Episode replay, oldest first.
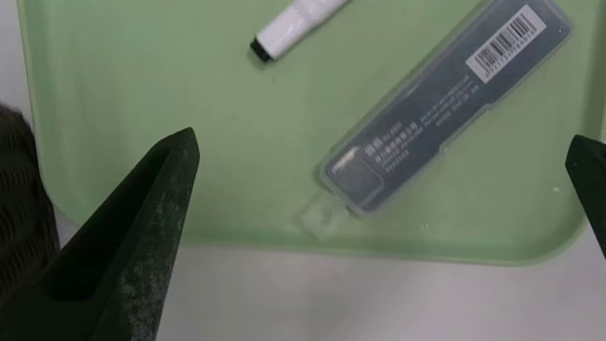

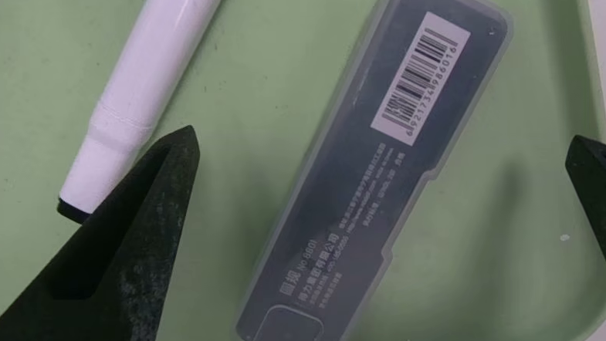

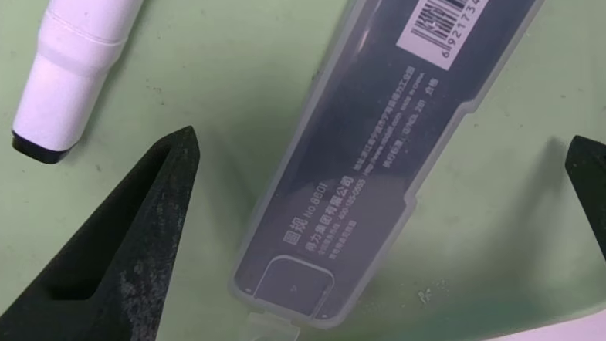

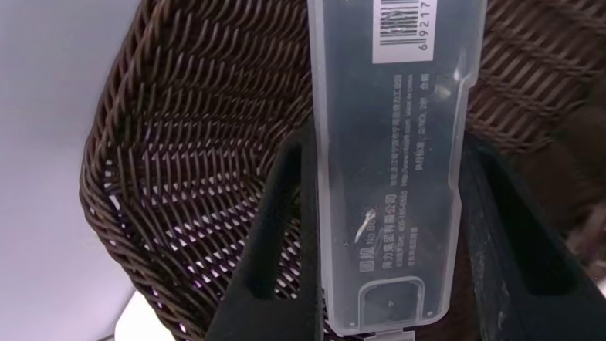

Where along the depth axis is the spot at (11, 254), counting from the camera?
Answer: about 28.9 centimeters
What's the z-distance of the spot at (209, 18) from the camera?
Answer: about 22.4 centimeters
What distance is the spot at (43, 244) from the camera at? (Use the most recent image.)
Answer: about 30.2 centimeters
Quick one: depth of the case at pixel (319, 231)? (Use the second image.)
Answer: about 14.8 centimeters
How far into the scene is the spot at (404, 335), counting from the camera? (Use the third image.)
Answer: about 16.2 centimeters
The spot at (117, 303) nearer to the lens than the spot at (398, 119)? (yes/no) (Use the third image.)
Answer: yes
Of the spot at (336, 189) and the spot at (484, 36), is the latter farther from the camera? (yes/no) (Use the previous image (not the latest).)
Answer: no
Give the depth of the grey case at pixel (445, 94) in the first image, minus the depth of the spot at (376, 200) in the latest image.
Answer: 8.2 centimeters
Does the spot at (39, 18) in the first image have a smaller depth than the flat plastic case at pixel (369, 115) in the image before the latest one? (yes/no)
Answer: no
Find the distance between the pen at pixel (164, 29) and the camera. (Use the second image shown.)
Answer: about 13.3 centimeters
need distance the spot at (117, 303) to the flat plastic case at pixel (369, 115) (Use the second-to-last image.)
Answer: about 6.5 centimeters
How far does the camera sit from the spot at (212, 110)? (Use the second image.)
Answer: about 15.4 centimeters
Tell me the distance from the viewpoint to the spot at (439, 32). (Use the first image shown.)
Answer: about 22.0 centimeters
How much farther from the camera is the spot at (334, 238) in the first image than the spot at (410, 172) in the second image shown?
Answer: 11.9 centimeters
